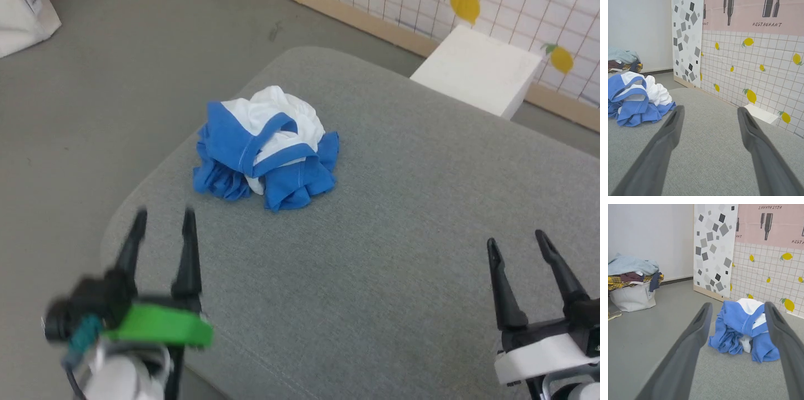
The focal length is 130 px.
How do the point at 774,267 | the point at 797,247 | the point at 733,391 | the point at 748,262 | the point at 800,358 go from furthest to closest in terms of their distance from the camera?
the point at 748,262, the point at 774,267, the point at 797,247, the point at 733,391, the point at 800,358

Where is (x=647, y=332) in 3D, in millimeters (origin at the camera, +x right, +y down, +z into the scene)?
(-408, 211, 1038)

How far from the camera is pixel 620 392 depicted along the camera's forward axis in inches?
25.96

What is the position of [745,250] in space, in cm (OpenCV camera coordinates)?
(32.0, -42.9, 105.2)

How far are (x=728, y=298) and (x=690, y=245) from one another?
0.992 meters

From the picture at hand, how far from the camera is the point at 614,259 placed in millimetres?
1171

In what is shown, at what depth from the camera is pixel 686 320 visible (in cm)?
114.4

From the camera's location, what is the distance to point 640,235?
1.448 meters

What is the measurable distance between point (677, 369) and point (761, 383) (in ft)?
0.853

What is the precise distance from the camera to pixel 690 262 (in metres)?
1.942

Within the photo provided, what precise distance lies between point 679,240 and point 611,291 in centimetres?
97.0

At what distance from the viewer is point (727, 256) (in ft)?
3.884

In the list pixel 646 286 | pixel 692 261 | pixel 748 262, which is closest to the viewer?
pixel 748 262

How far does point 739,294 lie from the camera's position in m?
1.222

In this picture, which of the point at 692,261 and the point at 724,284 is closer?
the point at 724,284

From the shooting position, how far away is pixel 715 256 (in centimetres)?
128.4

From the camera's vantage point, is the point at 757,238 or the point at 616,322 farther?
the point at 616,322

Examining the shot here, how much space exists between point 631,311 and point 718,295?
2.579 feet

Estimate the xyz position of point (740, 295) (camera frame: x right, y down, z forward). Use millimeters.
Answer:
(322, -58, 1217)

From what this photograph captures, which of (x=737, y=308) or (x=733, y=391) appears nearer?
(x=733, y=391)

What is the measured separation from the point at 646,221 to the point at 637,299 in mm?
812

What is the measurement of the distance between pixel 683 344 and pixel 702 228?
4.680 ft

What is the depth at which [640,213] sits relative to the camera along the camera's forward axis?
4.468 ft
